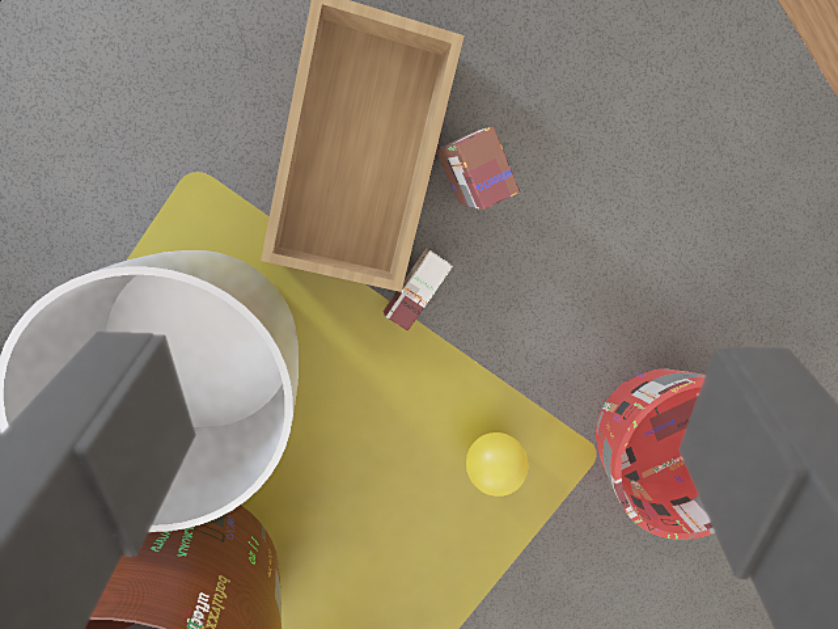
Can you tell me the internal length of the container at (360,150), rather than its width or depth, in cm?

13.6 centimetres

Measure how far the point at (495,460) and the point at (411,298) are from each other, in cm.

12.1 centimetres

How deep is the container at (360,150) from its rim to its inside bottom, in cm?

3.3 centimetres

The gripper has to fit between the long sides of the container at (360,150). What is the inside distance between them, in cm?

7.2 centimetres

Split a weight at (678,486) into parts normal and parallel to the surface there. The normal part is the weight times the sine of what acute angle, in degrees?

14 degrees

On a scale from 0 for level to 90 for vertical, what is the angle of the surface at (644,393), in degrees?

80 degrees

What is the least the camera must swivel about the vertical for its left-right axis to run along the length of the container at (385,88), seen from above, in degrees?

76 degrees

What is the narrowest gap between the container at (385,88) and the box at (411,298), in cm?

0.4 centimetres

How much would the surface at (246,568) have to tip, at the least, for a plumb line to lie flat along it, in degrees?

5 degrees

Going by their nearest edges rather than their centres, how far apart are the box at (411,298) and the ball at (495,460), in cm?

9.3 centimetres

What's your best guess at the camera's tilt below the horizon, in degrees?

75 degrees

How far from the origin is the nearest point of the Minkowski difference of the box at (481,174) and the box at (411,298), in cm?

3.5 centimetres

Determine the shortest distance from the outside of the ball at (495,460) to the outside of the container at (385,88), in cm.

12.2 centimetres

